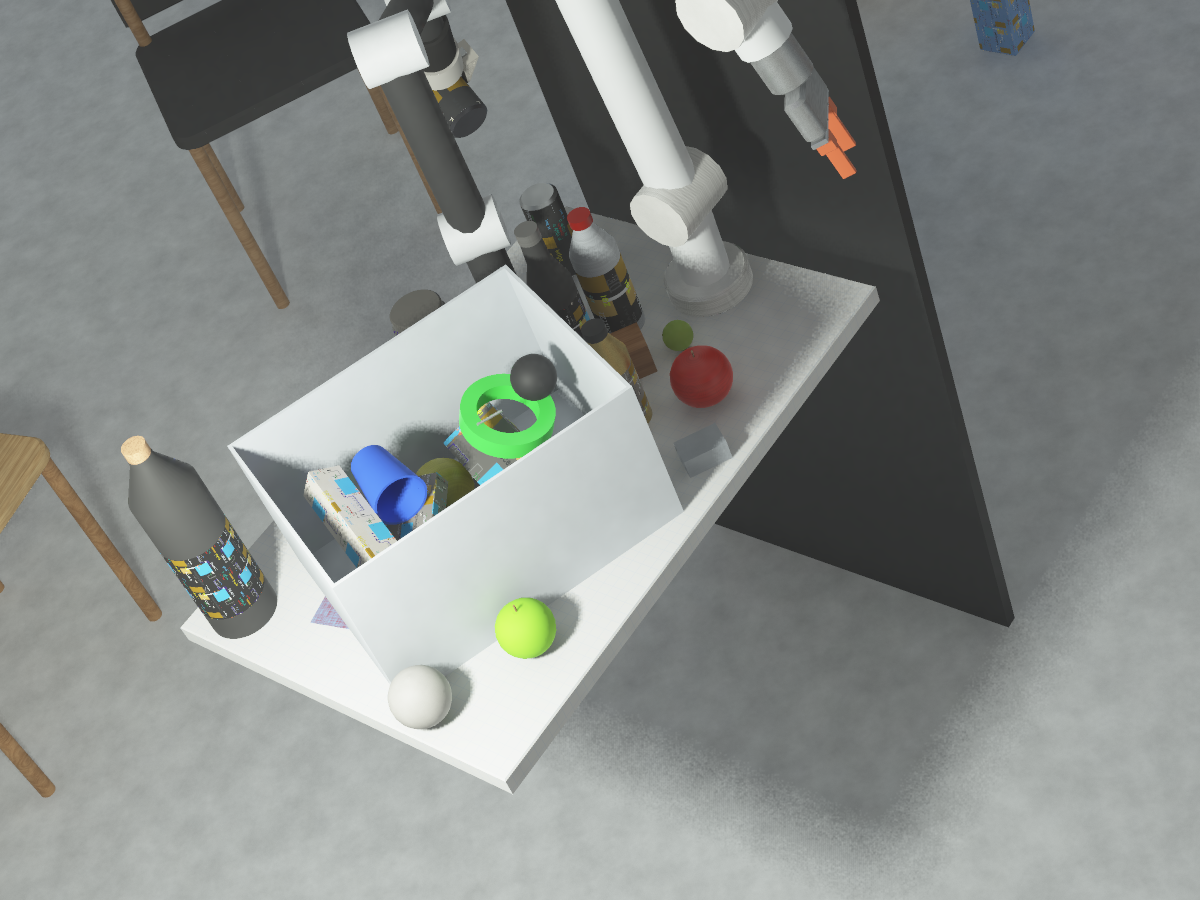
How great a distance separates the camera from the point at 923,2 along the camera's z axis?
14.349ft

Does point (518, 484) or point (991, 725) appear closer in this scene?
point (518, 484)

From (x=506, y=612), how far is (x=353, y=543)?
19.4 centimetres

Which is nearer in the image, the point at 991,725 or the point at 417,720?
the point at 417,720

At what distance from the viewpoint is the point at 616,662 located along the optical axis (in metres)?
3.44

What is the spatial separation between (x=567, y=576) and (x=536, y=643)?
110 millimetres

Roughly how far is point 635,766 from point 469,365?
93.0 centimetres

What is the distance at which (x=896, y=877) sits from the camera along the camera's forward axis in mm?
3027

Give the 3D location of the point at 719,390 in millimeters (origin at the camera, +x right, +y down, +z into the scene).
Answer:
(146, -73, 2576)

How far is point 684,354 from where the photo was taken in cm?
258.8

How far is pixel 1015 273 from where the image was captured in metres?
3.77

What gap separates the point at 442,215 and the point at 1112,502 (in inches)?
50.49

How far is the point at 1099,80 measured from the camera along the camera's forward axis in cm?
404.8

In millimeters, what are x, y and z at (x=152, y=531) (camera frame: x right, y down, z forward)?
(-519, 95, 2450)

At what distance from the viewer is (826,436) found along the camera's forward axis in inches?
124.29

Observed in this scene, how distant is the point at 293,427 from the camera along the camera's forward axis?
8.285 feet

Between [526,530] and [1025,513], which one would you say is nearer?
[526,530]
